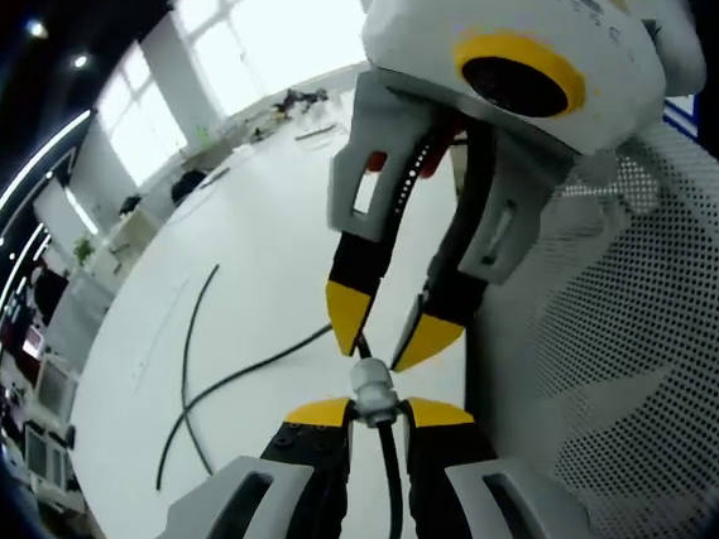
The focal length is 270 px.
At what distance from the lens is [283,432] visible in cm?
7.2

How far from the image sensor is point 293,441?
0.224 ft

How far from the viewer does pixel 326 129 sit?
0.91m

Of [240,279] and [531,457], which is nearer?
[531,457]

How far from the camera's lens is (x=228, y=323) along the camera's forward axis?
37.9 cm

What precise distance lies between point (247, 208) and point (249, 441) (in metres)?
0.56

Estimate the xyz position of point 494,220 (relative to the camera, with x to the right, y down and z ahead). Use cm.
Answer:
(4.6, -1.7, 8.2)

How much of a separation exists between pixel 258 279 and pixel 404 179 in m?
0.38

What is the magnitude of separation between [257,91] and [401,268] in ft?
7.91

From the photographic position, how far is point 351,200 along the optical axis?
0.309 ft

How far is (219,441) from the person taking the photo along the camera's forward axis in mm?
247

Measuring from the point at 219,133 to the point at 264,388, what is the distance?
2588 millimetres

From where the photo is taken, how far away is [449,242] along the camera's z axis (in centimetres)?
9.4

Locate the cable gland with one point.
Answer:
(375, 389)

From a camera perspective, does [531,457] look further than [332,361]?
No

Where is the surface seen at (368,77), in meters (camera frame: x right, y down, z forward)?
(0.002, -0.064, 0.072)

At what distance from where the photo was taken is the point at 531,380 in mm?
191

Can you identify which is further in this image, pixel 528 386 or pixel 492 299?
pixel 492 299
